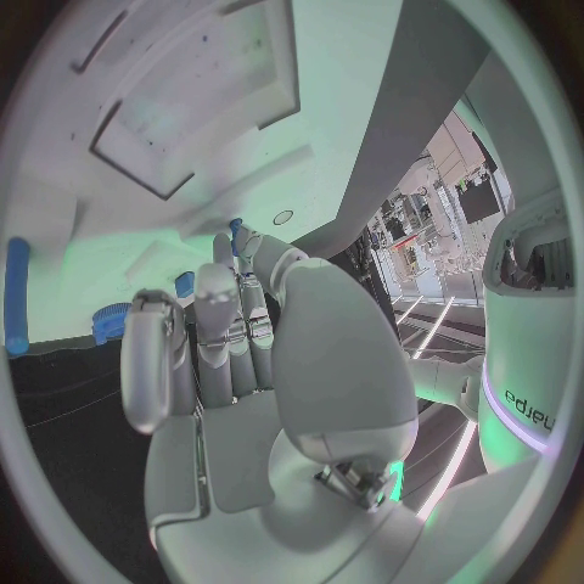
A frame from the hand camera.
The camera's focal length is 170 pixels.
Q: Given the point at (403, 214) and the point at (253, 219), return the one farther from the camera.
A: The point at (403, 214)
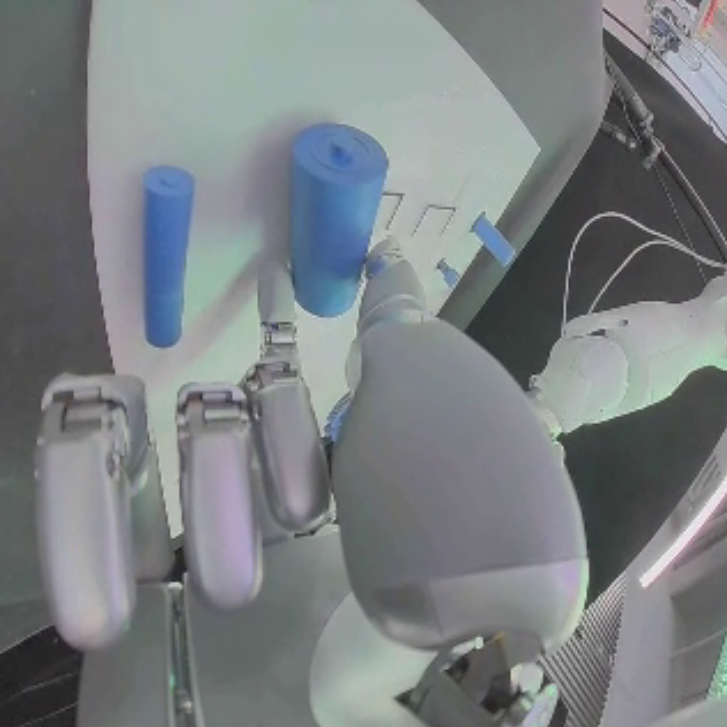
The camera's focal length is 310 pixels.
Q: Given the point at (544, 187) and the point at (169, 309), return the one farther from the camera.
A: The point at (544, 187)
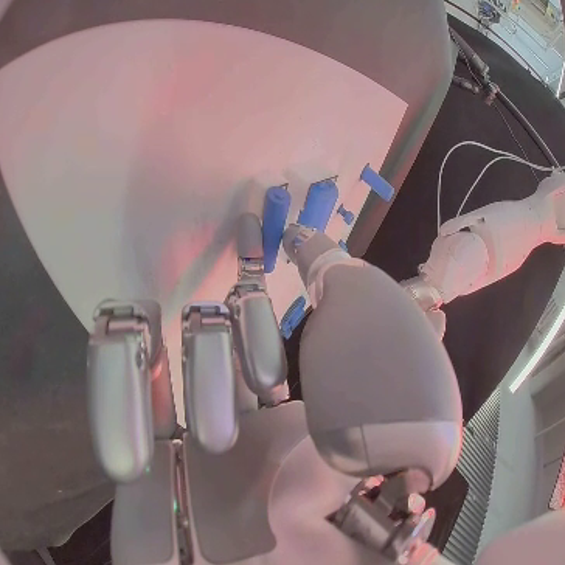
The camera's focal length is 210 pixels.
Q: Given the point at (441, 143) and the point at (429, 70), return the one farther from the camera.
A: The point at (441, 143)
